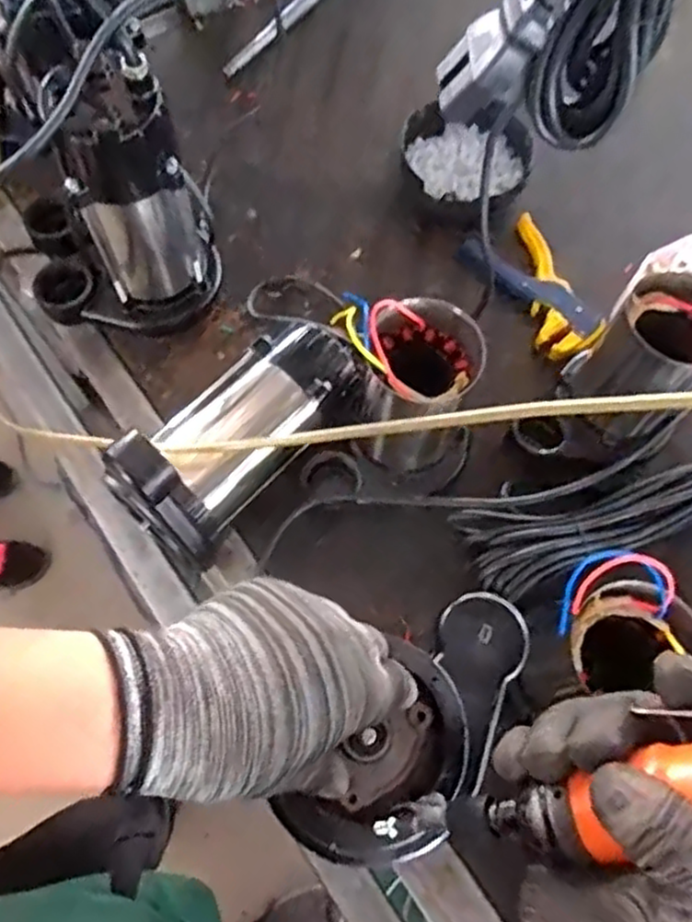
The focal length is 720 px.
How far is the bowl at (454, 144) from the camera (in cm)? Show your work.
Edges: (402, 162), (531, 162)
Physical span ~ 14.7 cm
Apparent span = 531 - 402 = 129 px
Distance = focal length * physical span / apparent span = 720 * 14.7 / 129 = 82.0 cm
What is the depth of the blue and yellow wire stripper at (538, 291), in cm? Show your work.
Edges: (476, 238), (563, 361)
Physical span ~ 16.1 cm
Apparent span = sqrt((563 - 476)**2 + (361 - 238)**2) = 151 px
Distance = focal length * physical span / apparent span = 720 * 16.1 / 151 = 76.8 cm
